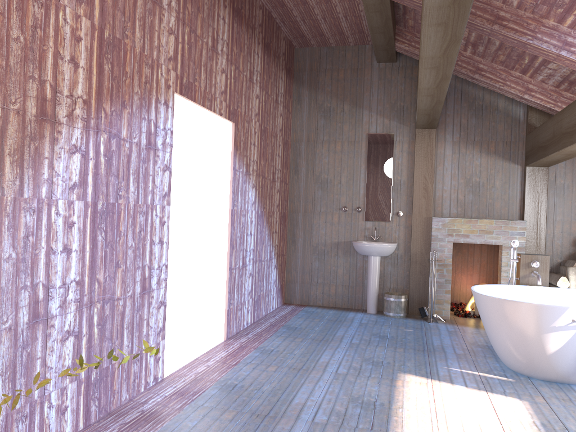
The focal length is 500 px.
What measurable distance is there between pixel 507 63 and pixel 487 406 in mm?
3890

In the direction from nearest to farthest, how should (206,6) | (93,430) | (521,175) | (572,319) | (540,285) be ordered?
(93,430)
(572,319)
(206,6)
(540,285)
(521,175)

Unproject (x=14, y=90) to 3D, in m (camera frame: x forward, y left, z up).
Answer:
(2.27, 1.25, 0.57)

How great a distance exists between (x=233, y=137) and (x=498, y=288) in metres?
2.99

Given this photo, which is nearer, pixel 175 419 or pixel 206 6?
pixel 175 419

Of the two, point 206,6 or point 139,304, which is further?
point 206,6

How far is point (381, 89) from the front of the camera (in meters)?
6.80

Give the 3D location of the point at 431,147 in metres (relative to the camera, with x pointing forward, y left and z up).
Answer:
(6.55, -1.88, 0.90)

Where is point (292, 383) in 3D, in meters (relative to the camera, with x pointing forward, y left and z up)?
(3.72, -0.03, -1.25)

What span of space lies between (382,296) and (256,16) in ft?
12.7

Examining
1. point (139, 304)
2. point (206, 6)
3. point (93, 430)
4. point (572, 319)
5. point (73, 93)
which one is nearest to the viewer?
point (73, 93)

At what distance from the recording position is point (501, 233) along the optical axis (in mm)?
6231

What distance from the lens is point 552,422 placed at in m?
3.19

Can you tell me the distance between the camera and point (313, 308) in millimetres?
6759

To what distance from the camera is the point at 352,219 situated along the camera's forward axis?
688 cm

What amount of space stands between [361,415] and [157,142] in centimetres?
229

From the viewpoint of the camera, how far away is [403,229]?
6719 millimetres

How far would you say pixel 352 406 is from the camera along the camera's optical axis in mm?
3312

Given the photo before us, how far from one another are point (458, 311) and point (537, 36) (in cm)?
377

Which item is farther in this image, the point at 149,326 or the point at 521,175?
the point at 521,175

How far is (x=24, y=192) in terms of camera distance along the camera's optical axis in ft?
7.72

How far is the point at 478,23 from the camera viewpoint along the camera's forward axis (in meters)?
4.41

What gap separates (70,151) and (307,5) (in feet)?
12.7
